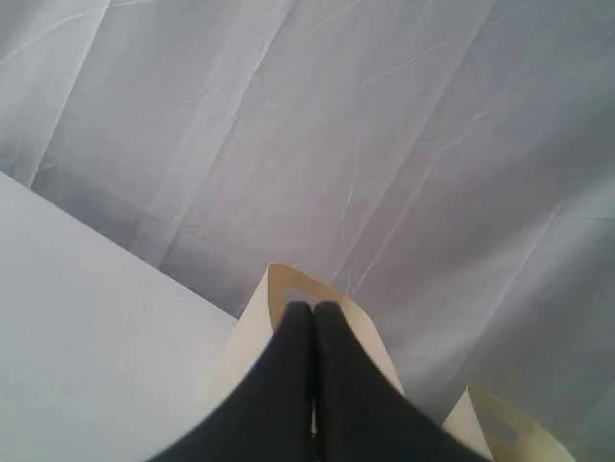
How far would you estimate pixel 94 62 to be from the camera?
30.51 inches

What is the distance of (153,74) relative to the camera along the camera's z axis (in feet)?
2.529

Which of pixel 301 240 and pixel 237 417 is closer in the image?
pixel 237 417

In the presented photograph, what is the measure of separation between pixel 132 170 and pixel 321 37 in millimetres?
384

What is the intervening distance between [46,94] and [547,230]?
0.843 metres

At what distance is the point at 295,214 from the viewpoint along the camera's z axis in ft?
2.603

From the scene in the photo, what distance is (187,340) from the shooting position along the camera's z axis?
659 mm

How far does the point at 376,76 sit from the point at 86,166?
50.7 centimetres

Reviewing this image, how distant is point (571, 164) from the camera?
0.732 meters

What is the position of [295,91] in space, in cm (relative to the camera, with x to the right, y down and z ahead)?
(-1.7, -18.8, 75.5)

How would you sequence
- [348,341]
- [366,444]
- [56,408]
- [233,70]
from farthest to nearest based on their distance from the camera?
[233,70] → [56,408] → [348,341] → [366,444]

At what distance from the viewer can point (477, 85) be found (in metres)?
0.727

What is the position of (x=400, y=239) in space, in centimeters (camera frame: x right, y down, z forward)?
(15.6, 4.9, 78.3)

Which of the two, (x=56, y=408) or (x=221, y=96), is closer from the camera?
(x=56, y=408)

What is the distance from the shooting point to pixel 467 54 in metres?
0.721

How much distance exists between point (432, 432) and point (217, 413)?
31 mm

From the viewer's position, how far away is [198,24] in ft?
2.462
